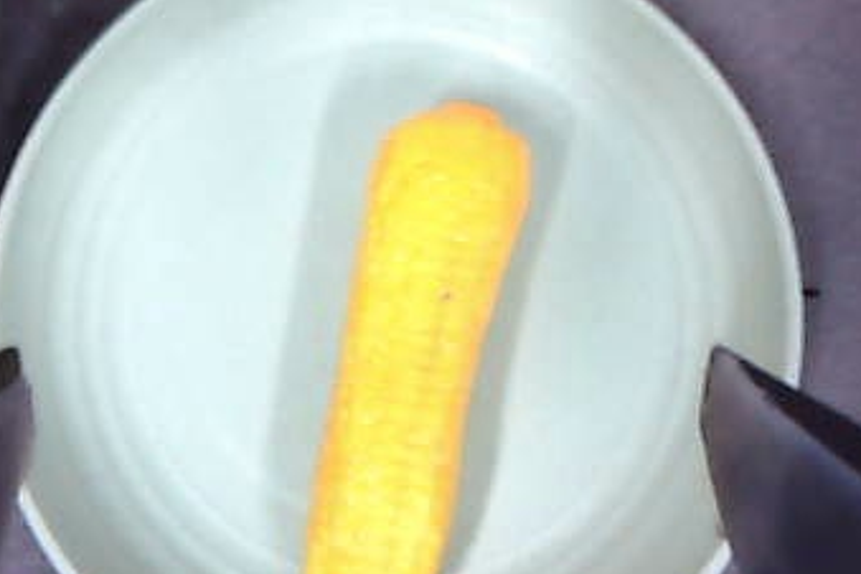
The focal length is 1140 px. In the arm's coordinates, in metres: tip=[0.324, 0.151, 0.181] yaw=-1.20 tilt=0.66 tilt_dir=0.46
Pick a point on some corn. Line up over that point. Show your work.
Corn: at (412, 377)
Going straight down, the gripper lands at: (401, 436)
Offset right in the image ≈ 0.003 m
Offset up in the image ≈ 0.013 m
Image right, in the arm's axes = (cos(yaw), sin(yaw)) = (cos(-1.20), sin(-1.20)) = (0.362, -0.932)
Image up, in the arm's axes = (-sin(yaw), cos(yaw)) = (0.932, 0.362)
Move = offset right · image right + offset up · image up = 0.003 · (0.362, -0.932) + 0.013 · (0.932, 0.362) = (0.013, 0.002) m
New position = tip + move = (0.324, 0.151) + (0.013, 0.002) = (0.337, 0.153) m
Length of the move = √(0.013² + 0.002²) = 0.013 m
Lined up before the move (within 0.02 m)? 0.013 < 0.02, so yes
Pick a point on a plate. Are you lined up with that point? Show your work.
Plate: at (171, 212)
Going straight down, the gripper lands at: (401, 436)
Offset right in the image ≈ -0.064 m
Offset up in the image ≈ 0.061 m
Image right, in the arm's axes = (cos(yaw), sin(yaw)) = (cos(-1.20), sin(-1.20)) = (0.362, -0.932)
Image up, in the arm's axes = (-sin(yaw), cos(yaw)) = (0.932, 0.362)
Move = offset right · image right + offset up · image up = -0.064 · (0.362, -0.932) + 0.061 · (0.932, 0.362) = (0.034, 0.082) m
New position = tip + move = (0.324, 0.151) + (0.034, 0.082) = (0.358, 0.233) m
Length of the move = √(0.034² + 0.082²) = 0.089 m
Lined up (within 0.02 m)? 0.089 ≥ 0.02, so no
